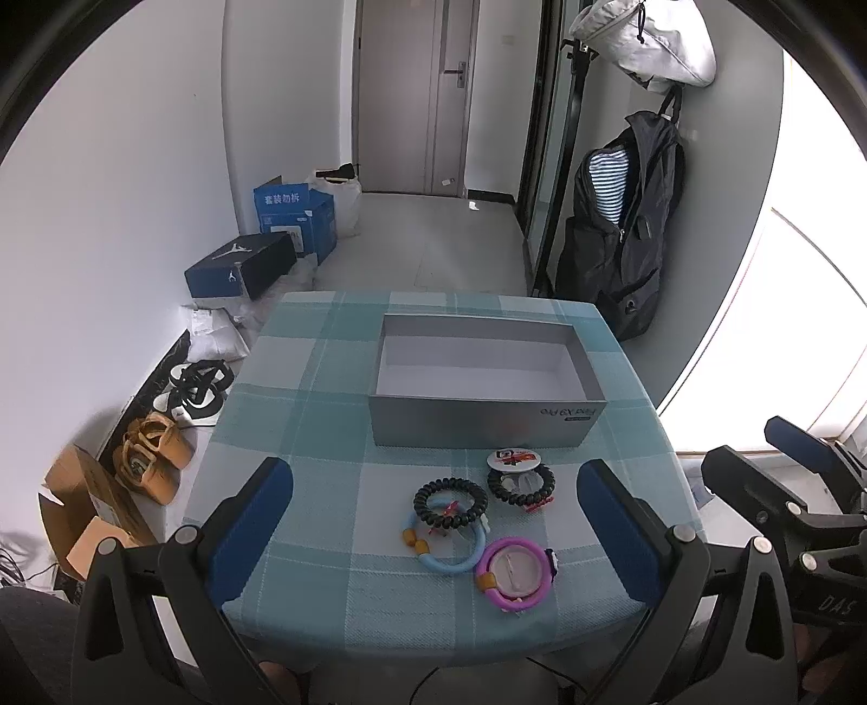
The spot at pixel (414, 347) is 2.3 centimeters above the tabletop.
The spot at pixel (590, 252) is 2.7 centimeters above the tabletop.
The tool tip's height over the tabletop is 12.1 centimeters.
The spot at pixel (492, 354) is 1.9 centimeters above the tabletop.
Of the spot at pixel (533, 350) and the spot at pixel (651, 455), the spot at pixel (651, 455) is lower.
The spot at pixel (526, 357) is 1.6 centimeters above the tabletop.
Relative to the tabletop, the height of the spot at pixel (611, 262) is 2.4 centimeters.
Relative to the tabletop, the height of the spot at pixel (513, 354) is 2.0 centimeters.
